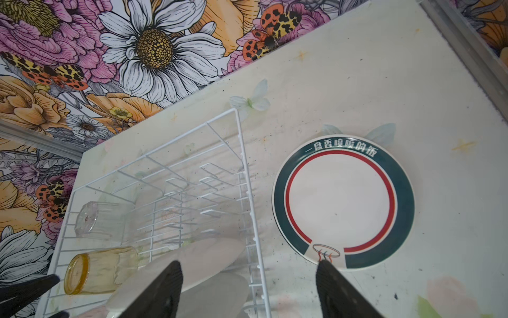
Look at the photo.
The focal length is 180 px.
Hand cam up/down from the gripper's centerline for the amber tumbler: Down
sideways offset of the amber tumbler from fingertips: Left 279 mm
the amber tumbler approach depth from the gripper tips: 163 mm
